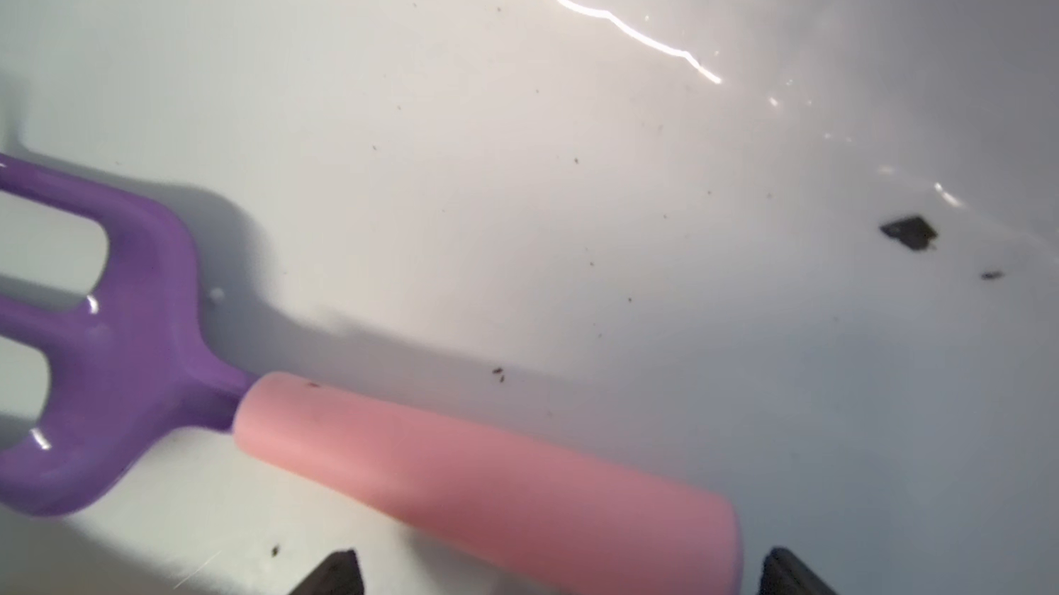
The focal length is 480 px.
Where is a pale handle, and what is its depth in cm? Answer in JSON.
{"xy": [557, 521], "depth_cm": 8.9}
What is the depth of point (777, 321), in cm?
11.3
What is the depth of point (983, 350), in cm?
10.9
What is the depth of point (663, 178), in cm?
11.7
